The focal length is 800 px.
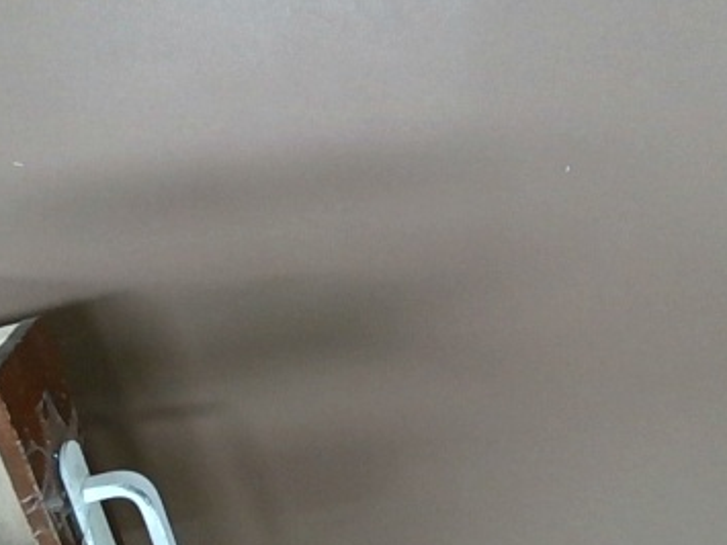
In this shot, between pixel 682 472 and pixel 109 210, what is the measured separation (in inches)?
16.80

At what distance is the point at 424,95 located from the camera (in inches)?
18.84

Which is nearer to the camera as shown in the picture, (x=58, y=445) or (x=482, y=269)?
(x=58, y=445)

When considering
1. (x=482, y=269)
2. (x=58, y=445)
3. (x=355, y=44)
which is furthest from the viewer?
(x=482, y=269)

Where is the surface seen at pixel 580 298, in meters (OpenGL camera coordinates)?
(0.138, -0.017, -0.526)

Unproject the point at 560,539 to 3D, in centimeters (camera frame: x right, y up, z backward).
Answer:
(13.9, -19.1, -57.7)

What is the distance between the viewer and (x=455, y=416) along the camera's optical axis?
54.0 centimetres

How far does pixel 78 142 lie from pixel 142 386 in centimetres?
16.2

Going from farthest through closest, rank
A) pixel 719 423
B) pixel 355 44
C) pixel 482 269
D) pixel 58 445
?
pixel 719 423
pixel 482 269
pixel 355 44
pixel 58 445

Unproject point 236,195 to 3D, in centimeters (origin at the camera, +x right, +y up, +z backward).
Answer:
(-7.8, 4.7, -48.2)

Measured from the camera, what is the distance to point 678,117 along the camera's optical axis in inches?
19.70

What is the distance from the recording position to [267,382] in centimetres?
51.8

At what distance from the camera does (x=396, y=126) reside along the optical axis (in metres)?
0.482

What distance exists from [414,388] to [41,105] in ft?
0.963

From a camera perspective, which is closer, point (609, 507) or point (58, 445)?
point (58, 445)

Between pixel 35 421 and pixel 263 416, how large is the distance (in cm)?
20.6

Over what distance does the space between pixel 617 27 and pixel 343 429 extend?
0.979 feet

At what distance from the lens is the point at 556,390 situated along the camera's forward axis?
54.2 centimetres

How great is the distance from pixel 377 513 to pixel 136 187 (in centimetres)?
27.8

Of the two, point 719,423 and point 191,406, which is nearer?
point 191,406

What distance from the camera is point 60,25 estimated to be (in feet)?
1.453

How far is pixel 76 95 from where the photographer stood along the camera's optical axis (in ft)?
1.491

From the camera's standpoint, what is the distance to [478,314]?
20.51 inches
